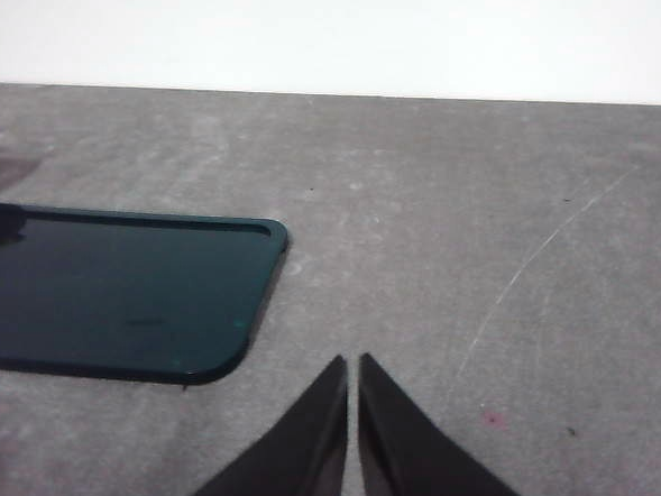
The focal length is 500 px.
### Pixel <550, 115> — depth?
~24.4 in

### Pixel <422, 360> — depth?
~11.1 in

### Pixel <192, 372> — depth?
~10.6 in

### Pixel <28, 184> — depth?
~18.7 in

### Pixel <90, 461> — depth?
~9.2 in

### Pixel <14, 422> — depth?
~10.0 in

